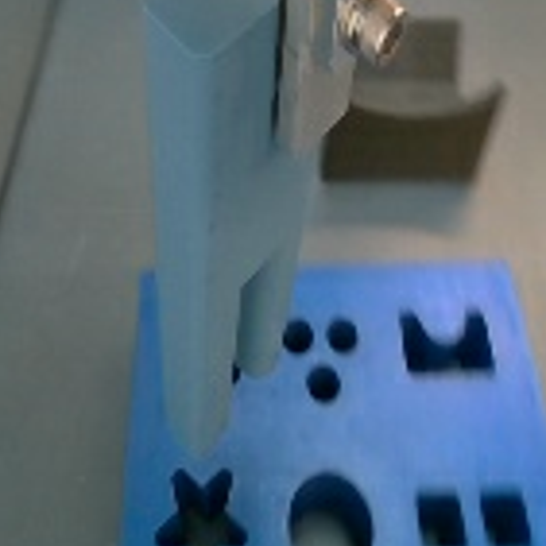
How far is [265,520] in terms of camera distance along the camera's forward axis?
318mm

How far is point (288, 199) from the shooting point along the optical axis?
0.591ft

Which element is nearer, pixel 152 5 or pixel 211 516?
pixel 152 5

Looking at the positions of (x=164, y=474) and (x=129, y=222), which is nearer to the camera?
(x=164, y=474)

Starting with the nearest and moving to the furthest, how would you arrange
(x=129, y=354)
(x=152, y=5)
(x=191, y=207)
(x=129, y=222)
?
(x=152, y=5) < (x=191, y=207) < (x=129, y=354) < (x=129, y=222)

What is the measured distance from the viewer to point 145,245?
446 millimetres

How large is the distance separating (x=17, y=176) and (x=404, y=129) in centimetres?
30.1

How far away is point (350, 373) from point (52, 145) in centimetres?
28.7

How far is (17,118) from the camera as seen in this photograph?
486 millimetres

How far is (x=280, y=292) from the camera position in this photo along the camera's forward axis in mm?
217

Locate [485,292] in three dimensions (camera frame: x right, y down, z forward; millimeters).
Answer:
(128, 8, 378)

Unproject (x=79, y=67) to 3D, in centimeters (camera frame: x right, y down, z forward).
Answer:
(-17.3, -13.8, 52.3)

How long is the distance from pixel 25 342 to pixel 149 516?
15.3 centimetres

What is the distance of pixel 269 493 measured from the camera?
32.4cm

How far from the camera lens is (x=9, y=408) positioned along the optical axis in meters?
0.390

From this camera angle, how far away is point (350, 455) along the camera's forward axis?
334mm

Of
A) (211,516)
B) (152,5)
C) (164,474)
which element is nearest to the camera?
(152,5)

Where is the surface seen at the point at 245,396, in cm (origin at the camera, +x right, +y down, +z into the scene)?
(-1.6, 5.1, 34.4)

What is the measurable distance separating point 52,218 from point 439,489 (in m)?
0.307

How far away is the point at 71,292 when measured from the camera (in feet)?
1.402

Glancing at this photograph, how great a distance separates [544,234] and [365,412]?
20.3cm

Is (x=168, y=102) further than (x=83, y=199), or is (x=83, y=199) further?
(x=83, y=199)

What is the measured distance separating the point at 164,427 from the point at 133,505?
0.113 feet
